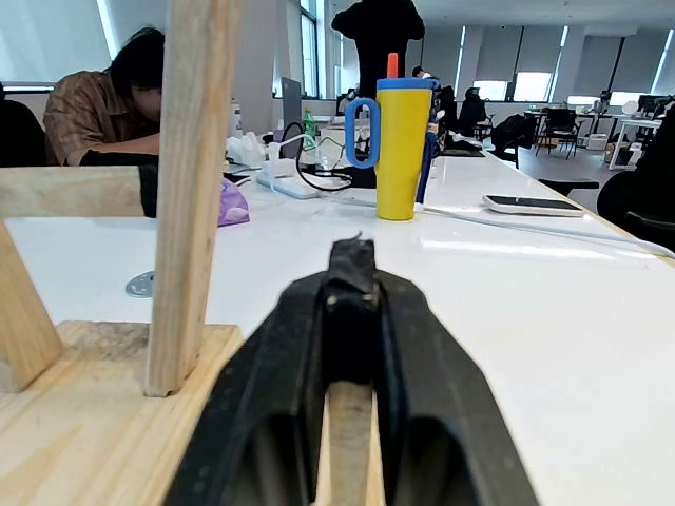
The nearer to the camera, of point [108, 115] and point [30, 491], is point [30, 491].
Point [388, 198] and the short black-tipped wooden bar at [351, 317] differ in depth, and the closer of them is the short black-tipped wooden bar at [351, 317].
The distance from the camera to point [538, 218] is 0.46 m.
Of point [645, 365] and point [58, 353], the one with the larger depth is point [645, 365].
